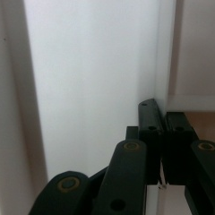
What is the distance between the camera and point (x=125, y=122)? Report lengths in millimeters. approx. 188 millimeters
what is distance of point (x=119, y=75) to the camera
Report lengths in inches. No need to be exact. approx. 7 inches
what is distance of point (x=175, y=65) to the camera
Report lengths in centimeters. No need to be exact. approx. 17 centimeters
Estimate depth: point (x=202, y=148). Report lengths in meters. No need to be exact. approx. 0.07 meters
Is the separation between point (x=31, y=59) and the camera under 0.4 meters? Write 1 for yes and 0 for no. 1
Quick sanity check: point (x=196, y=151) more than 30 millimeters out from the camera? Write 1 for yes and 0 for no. 1
